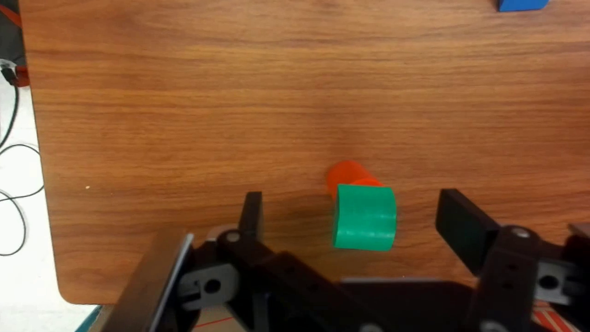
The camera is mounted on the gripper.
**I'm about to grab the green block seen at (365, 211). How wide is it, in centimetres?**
2.9

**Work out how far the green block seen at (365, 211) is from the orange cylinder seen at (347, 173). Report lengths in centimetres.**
5.8

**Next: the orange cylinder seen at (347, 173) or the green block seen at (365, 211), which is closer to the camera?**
green block

